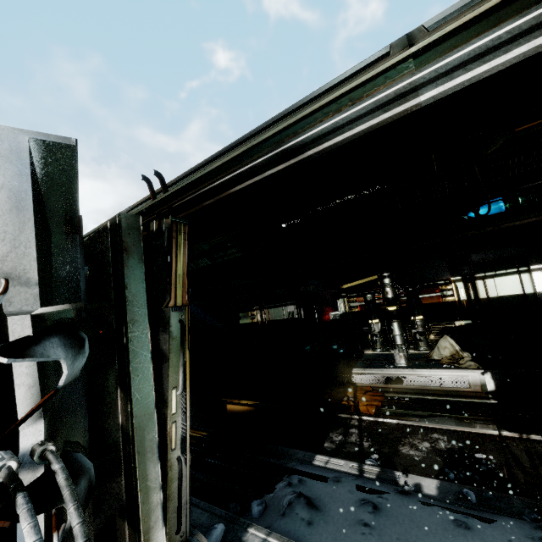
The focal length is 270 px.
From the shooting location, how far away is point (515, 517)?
2637mm

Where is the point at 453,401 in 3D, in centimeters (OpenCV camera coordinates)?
(369, 264, 547)

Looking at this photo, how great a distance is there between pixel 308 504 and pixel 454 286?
6.93 metres

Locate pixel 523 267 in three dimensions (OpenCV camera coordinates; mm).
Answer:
(6366, -96, 6824)

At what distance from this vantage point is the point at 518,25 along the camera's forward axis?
1884 millimetres

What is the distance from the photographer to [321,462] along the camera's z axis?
3.96m

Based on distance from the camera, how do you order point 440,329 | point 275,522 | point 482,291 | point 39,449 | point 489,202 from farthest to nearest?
1. point 440,329
2. point 482,291
3. point 489,202
4. point 275,522
5. point 39,449

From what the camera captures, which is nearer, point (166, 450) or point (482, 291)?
point (166, 450)

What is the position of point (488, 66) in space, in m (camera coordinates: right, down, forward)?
(1.77, -1.67, 2.21)

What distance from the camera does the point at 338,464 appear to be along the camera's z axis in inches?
152

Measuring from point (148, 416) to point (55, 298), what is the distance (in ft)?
3.57

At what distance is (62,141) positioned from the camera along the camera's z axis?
3.59ft

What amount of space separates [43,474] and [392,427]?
16.6 feet

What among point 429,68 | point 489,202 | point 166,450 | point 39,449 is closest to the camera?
point 39,449

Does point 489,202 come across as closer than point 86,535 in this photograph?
No

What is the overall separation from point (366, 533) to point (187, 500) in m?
1.88

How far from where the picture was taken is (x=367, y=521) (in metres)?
2.77

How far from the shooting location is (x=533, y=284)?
671 centimetres

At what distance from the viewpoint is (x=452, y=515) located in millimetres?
2758

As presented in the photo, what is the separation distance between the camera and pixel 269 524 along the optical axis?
290 centimetres

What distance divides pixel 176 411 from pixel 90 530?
0.67m

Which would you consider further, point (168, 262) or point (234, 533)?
point (234, 533)

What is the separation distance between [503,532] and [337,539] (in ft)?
4.98
